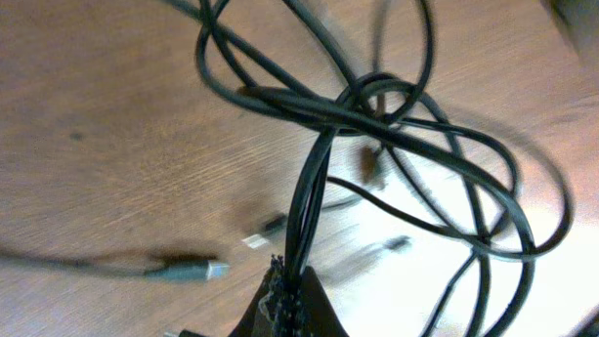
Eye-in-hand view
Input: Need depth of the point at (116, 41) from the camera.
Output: 0.172 m.
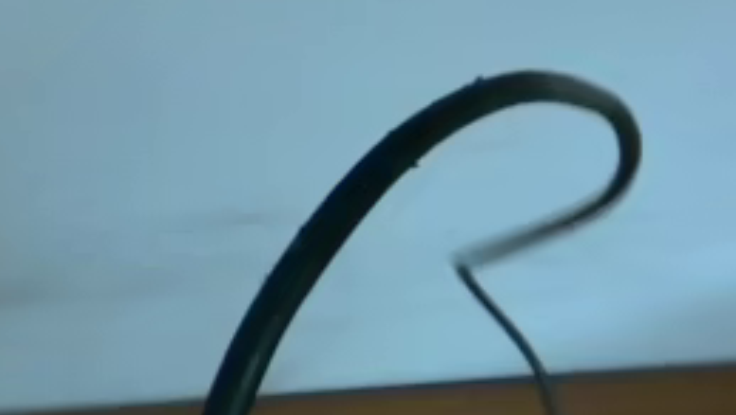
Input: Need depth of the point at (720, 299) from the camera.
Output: 0.566 m.
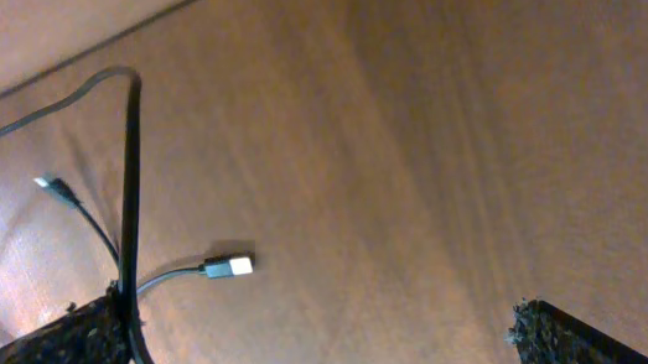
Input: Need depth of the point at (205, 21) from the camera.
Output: 0.263 m.
